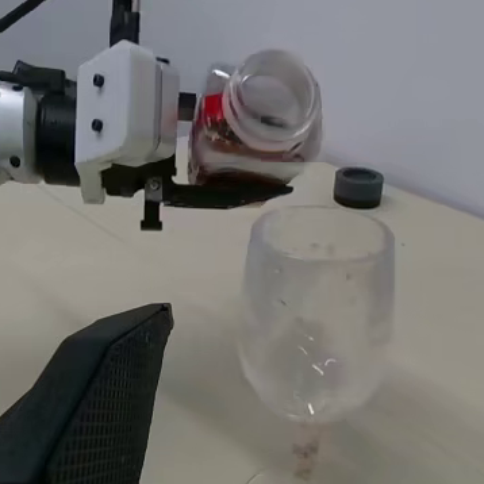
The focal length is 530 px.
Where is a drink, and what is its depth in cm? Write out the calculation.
Position in the image: (226, 149)
Opposite edges: (195, 116), (322, 116)
Size in pixels = 322 - 195 = 127 px
Real size ≈ 5.9 cm
Distance from the camera = focal length * real size / size in pixels = 530 * 5.9 / 127 = 24.6 cm
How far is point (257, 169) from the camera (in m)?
0.264
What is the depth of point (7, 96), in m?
0.253
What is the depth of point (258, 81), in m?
0.237
